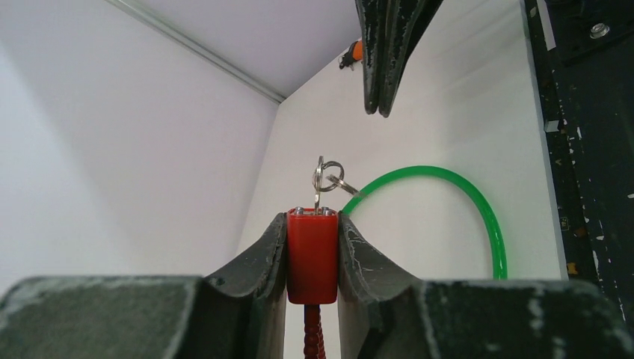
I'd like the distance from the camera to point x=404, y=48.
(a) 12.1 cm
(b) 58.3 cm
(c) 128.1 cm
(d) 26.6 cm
a
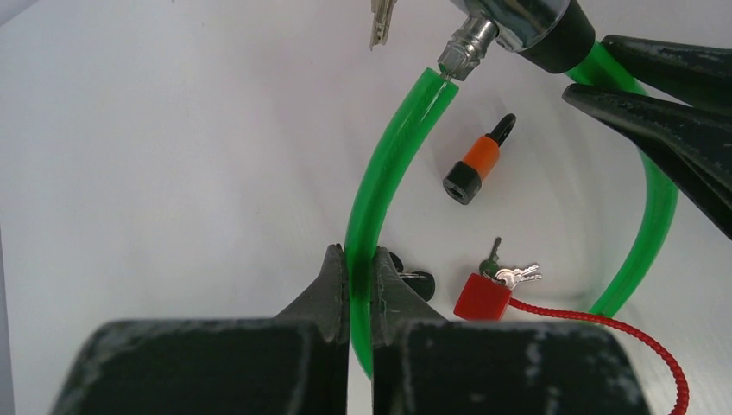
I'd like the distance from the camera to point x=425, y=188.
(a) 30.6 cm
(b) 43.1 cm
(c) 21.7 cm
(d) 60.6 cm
a
